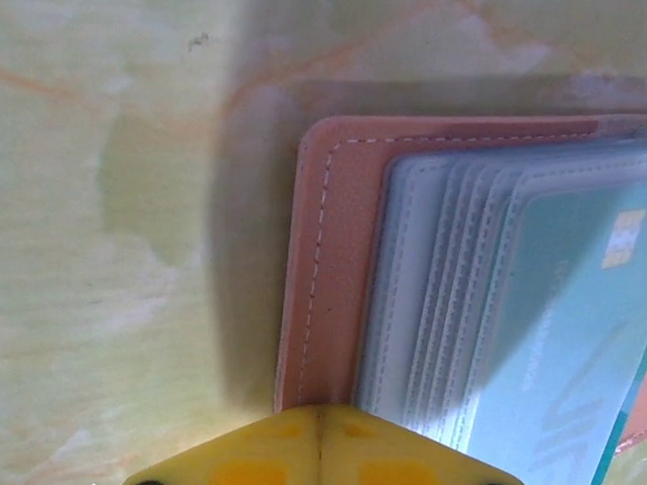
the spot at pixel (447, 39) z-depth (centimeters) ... 8
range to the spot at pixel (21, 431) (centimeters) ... 7
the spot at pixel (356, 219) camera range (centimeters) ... 8
